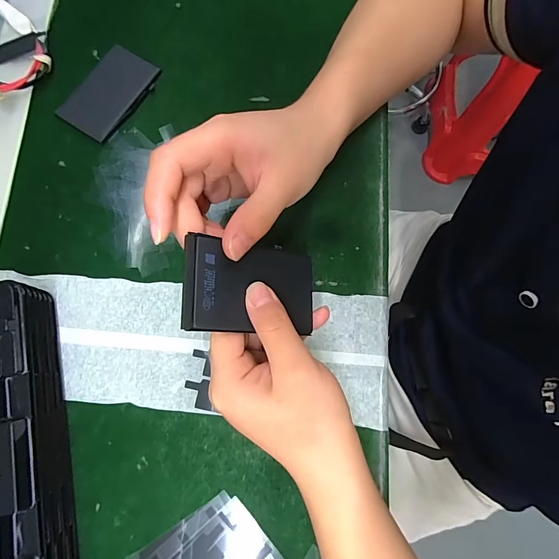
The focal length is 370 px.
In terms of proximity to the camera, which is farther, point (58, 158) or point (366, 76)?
point (58, 158)

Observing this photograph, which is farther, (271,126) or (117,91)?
(117,91)

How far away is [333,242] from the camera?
287 millimetres

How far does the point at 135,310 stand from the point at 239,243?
0.410 ft

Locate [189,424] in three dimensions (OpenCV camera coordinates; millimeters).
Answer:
(-63, 101, 254)

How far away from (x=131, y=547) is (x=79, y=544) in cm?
3.5

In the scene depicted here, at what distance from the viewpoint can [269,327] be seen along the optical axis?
0.187 meters

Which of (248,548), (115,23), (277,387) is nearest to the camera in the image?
(277,387)

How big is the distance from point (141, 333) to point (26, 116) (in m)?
0.206

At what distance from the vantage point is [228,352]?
0.189 m

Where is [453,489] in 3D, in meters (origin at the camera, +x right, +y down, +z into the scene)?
(0.199, 0.243, 0.439)

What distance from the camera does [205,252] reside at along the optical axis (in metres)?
0.190

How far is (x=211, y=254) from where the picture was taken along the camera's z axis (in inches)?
7.53

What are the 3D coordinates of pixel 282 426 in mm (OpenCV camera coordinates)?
(1, 72, 180)

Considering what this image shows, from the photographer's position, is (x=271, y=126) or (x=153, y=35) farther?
(x=153, y=35)

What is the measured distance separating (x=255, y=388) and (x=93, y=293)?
0.162 meters

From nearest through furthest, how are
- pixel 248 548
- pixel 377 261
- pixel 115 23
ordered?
pixel 248 548 → pixel 377 261 → pixel 115 23

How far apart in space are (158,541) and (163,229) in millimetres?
207

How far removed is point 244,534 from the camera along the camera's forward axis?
0.239 metres

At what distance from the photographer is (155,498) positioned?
243mm

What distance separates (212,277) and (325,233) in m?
0.126

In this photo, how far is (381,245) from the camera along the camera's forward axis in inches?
11.40

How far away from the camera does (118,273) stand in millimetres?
274
